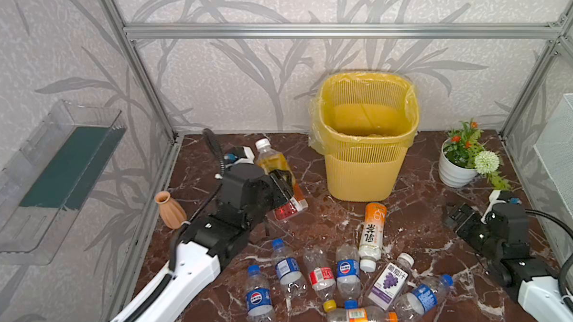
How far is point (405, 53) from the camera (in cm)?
104.5
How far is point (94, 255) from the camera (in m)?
0.88
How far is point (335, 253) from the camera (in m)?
0.90
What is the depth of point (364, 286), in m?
0.89
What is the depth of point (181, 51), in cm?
102.6
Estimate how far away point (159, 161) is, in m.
1.21
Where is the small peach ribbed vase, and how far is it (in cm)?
(173, 215), 94.3 cm
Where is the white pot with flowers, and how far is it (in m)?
(463, 157), 1.052 m
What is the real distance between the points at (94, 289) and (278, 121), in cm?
72.1
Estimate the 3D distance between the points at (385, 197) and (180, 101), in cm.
73.7
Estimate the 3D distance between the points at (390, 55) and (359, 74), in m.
0.15
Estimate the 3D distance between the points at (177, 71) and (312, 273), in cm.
72.8
